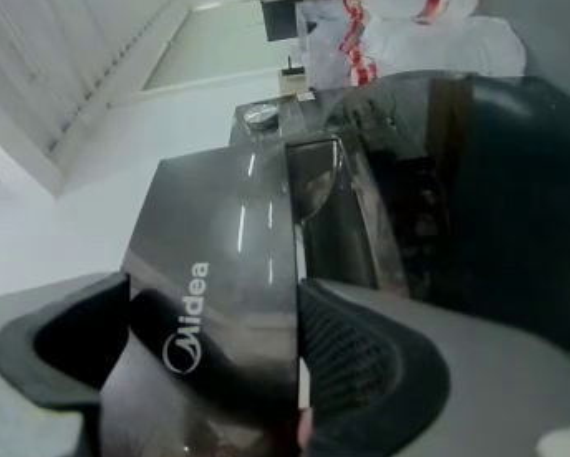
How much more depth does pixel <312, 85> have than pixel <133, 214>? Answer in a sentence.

Along the optical axis, pixel <312, 85> is offset behind pixel <133, 214> by 0.3 m.

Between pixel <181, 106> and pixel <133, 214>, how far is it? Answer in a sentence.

A straight line from pixel <133, 214> to pixel <181, 106> would be 1.0 m long.

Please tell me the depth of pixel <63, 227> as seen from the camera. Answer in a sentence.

The range from the camera to pixel <63, 227> is 1.2 m.

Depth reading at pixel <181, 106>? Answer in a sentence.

The camera sees pixel <181, 106> at a depth of 1.7 m.

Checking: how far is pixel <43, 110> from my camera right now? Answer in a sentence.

Measured from the camera, pixel <43, 110> is 1.2 m away.

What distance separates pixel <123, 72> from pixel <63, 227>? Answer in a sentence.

Taking depth into account, pixel <123, 72> and pixel <63, 227> are 2.0 m apart.

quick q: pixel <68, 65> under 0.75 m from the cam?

No.

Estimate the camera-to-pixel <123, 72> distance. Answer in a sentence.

Along the camera's viewing axis, pixel <123, 72> is 2.0 m out.

